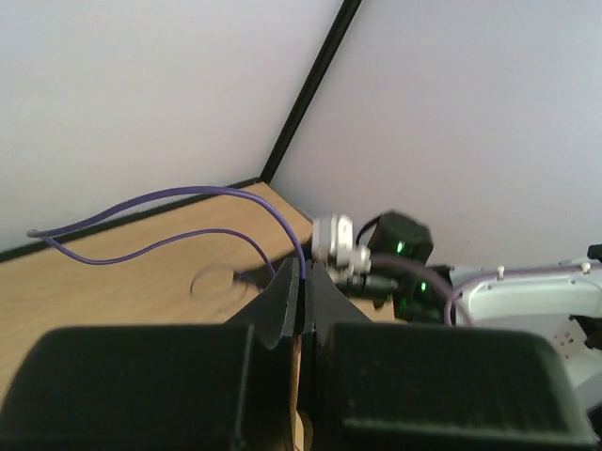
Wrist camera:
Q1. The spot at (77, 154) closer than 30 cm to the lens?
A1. No

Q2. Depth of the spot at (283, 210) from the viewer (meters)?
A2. 1.012 m

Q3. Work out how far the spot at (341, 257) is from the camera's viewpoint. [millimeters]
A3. 382 mm

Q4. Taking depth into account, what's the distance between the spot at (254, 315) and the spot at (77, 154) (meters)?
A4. 0.622 m

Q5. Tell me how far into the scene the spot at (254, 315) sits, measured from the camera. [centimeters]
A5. 8.6 cm

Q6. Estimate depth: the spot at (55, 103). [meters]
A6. 0.501 m

